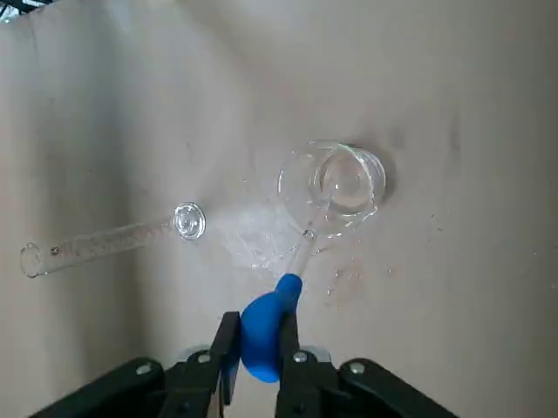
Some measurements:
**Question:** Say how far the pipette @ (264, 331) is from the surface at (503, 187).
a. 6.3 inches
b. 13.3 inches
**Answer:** b

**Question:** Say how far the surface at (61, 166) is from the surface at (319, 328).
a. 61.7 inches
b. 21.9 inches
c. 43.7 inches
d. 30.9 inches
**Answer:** b

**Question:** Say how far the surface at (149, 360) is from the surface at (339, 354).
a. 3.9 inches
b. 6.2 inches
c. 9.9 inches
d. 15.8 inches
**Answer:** d

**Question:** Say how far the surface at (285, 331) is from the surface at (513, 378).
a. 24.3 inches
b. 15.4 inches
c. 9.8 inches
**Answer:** b

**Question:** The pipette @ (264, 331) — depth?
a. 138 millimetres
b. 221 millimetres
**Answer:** a

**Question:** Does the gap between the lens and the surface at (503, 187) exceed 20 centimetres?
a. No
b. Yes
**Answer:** b

